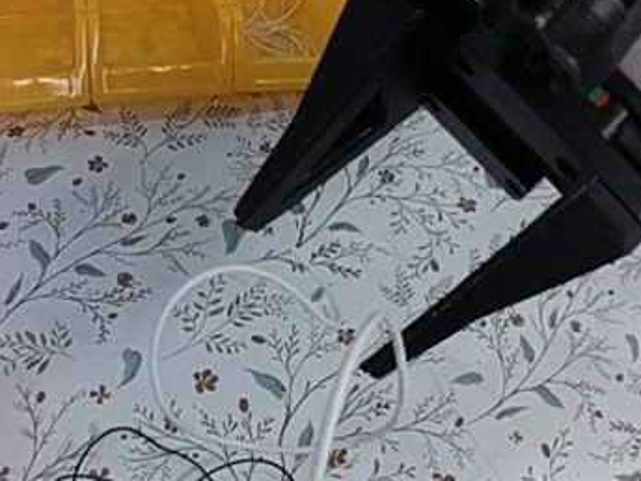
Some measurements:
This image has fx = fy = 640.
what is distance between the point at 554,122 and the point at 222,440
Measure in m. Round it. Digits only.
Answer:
0.30
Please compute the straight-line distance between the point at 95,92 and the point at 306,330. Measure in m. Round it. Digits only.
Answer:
0.25
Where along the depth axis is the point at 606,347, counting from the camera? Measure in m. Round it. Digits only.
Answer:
0.49
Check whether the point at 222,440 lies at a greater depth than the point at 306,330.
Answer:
No.
